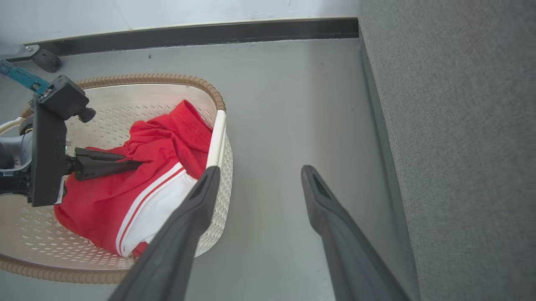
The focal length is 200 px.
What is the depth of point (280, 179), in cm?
34.4
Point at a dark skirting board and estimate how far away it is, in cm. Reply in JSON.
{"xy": [201, 34], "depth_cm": 47.5}
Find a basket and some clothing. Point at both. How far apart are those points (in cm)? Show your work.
Basket: at (146, 78), depth ≈ 26.3 cm
Clothing: at (158, 167), depth ≈ 26.2 cm
Offset in the image plane ≈ 12.0 cm
Depth offset = 26.3 - 26.2 = 0.1 cm
Total distance = sqrt(offset in the image plane^2 + depth offset^2) = sqrt(12.0^2 + 0.1^2) = 12.0 cm
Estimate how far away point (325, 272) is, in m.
0.28
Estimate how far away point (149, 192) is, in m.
0.25
